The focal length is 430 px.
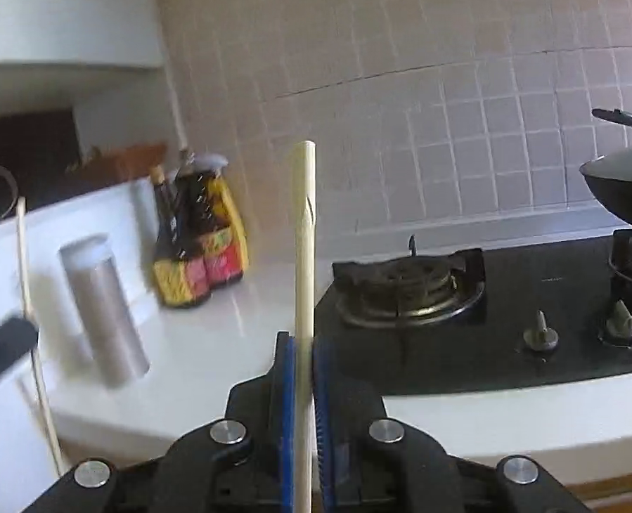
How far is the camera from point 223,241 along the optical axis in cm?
83.5

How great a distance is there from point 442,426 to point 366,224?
583mm

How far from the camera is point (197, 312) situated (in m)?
0.746

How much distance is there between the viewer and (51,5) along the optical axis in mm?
558

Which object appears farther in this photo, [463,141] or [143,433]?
[463,141]

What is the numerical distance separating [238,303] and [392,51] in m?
0.557

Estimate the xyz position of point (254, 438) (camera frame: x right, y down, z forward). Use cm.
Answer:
(-1.2, 3.7, 8.2)

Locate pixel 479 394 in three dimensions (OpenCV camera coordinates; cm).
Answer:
(15.5, 13.2, 37.7)

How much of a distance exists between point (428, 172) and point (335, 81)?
0.847 ft

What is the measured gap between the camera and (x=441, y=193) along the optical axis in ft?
2.701

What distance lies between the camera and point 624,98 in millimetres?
644

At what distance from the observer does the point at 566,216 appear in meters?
0.740

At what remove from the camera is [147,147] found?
85.3 centimetres

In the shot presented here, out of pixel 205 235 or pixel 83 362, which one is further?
pixel 205 235

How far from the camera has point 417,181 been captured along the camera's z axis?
83.0cm

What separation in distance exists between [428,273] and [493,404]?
10.40 inches

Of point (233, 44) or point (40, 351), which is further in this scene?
point (233, 44)

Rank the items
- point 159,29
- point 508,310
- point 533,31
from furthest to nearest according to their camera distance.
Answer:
point 159,29
point 533,31
point 508,310

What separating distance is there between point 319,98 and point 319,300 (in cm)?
41.2

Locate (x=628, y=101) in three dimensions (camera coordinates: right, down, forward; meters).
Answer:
(0.615, -0.296, 0.642)

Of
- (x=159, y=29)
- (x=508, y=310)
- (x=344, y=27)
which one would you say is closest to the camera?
(x=508, y=310)

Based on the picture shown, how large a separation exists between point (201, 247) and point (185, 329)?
0.176 m

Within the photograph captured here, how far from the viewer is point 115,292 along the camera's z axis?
0.500 metres
